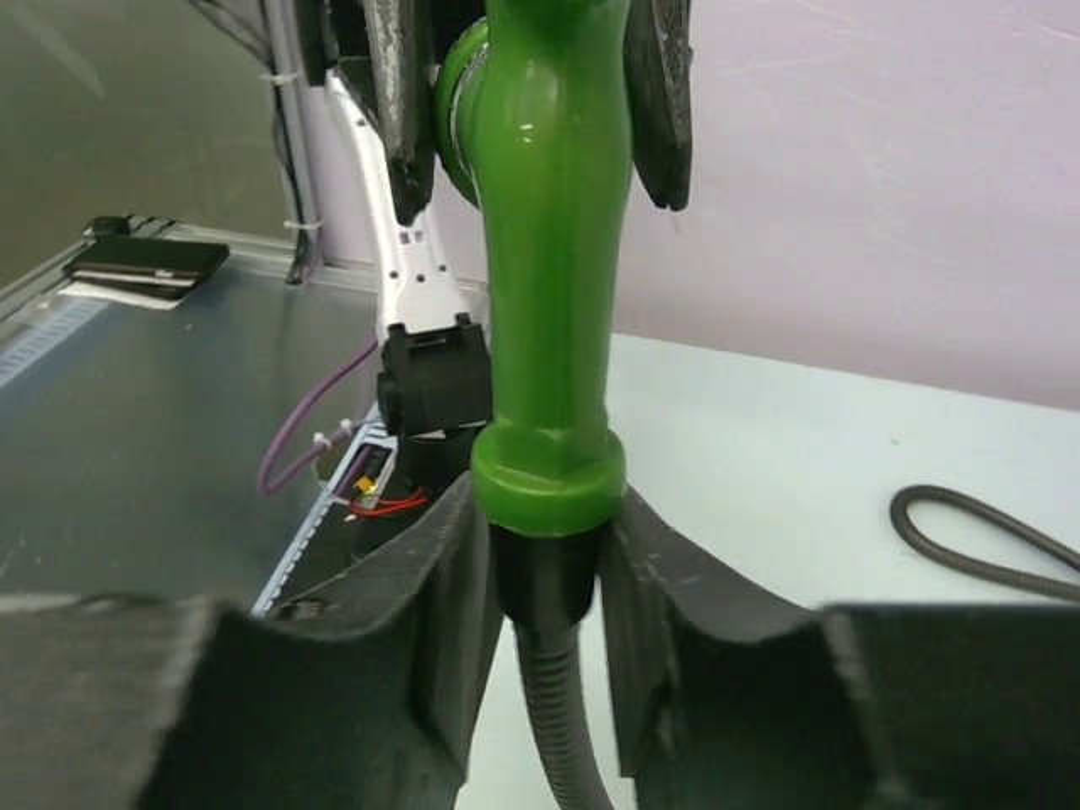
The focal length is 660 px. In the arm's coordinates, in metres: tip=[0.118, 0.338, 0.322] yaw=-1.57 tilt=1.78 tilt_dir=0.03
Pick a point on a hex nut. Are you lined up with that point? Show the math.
Hex nut: at (544, 478)
Spot straight below the gripper: below the picture
Error right in the picture ≈ -0.001 m
Error up in the picture ≈ -0.026 m (measured in the arm's xy plane; from this camera angle, the point appears above the landing spot)
Picture right, in the arm's axes = (cos(yaw), sin(yaw)) = (cos(-1.57), sin(-1.57)) = (0.001, -1.000)
Picture up, in the arm's axes = (-sin(yaw), cos(yaw)) = (1.000, 0.001)
Move = error right * picture right + error up * picture up = -0.001 * (0.001, -1.000) + (-0.026) * (1.000, 0.001) = (-0.026, 0.001) m
Goal = tip + move = (0.118, 0.338) + (-0.026, 0.001) = (0.092, 0.339) m
Distance to move = sqrt((-0.026)^2 + 0.001^2) = 0.026 m
Lined up (within 0.02 m)? 0.026 >= 0.02, so no
